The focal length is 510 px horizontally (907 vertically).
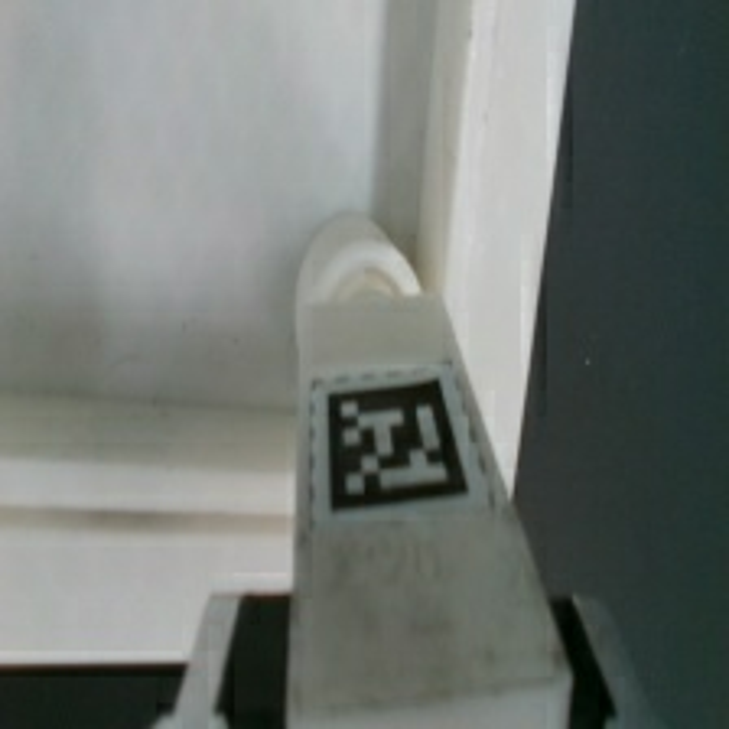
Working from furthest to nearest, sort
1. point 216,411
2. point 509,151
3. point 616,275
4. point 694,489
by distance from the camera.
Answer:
point 694,489 → point 616,275 → point 216,411 → point 509,151

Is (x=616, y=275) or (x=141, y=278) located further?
(x=616, y=275)

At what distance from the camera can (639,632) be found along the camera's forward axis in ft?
0.67

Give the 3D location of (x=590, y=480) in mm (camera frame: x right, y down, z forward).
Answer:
(80, 25, 188)

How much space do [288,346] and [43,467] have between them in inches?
2.47

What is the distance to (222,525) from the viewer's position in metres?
0.13

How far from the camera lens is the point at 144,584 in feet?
0.42

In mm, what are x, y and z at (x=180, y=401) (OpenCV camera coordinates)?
(-55, 7, 149)

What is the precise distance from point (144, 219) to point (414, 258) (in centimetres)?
7.6

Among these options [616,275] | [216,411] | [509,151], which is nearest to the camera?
[509,151]

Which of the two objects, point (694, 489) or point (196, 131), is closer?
point (196, 131)

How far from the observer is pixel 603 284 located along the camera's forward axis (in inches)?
6.96

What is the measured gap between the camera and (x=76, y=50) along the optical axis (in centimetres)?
12.9

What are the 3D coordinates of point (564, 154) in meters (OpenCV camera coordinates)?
(0.063, -0.037, 0.166)

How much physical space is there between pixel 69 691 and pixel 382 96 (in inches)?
5.47

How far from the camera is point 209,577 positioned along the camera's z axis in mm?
132

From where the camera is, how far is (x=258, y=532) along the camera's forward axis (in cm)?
13.3

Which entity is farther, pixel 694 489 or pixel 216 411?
pixel 694 489

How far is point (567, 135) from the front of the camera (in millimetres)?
165

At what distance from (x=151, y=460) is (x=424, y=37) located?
3.83 inches

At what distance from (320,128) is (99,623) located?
0.09 metres

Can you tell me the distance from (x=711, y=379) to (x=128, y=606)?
0.659 ft

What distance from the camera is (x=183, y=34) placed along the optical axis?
134 millimetres
